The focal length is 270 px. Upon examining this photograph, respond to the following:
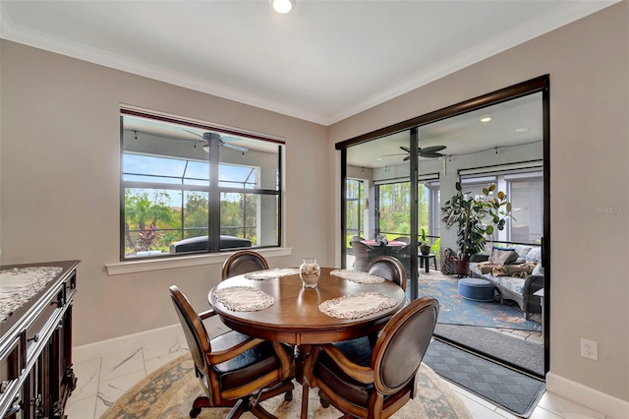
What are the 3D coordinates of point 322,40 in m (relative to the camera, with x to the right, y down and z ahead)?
(0.07, -1.38, 2.21)

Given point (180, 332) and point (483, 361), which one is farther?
point (180, 332)

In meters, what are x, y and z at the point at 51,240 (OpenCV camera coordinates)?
(-2.15, 0.25, 2.21)

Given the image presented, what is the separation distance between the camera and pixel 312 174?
12.7 ft

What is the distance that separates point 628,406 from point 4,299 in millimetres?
3352

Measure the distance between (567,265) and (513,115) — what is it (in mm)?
1296

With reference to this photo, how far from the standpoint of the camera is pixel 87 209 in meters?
2.35

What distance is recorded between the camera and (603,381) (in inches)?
68.5

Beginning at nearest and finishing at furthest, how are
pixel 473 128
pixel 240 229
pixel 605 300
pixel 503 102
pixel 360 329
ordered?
pixel 360 329, pixel 605 300, pixel 503 102, pixel 473 128, pixel 240 229

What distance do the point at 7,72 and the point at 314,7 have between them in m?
2.39

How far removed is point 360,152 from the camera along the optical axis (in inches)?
153

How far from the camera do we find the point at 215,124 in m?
3.05

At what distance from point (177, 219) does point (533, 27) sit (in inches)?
141

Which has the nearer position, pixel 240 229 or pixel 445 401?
pixel 445 401

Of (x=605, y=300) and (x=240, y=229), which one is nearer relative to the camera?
(x=605, y=300)

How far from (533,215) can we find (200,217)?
3213 millimetres

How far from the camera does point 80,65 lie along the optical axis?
2330 mm

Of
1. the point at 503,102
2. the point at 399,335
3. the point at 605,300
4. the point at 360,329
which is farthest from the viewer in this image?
the point at 503,102

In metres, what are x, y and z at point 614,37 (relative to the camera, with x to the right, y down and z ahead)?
(1.90, -1.09, 1.71)

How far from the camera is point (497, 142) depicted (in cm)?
254

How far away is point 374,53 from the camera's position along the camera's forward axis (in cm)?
240

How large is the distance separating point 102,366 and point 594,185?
392 centimetres

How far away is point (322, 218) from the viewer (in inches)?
157
